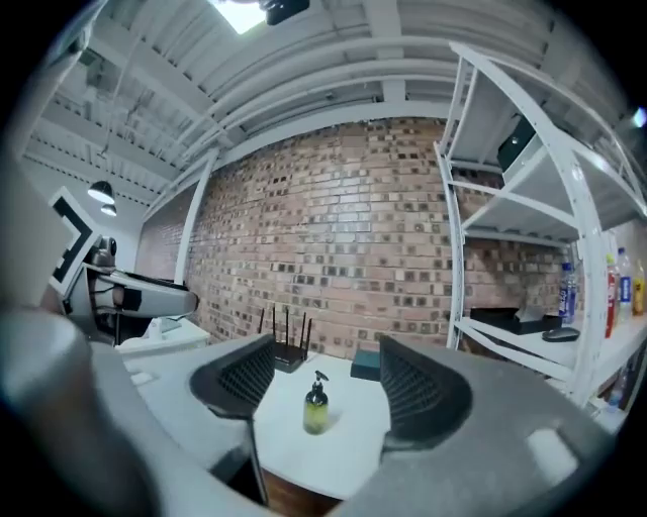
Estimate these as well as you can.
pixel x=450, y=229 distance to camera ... 0.622 m
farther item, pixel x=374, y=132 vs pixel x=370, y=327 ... Pixel x=374, y=132
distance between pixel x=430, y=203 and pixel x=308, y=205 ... 0.695 m
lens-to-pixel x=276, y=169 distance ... 1.096 m
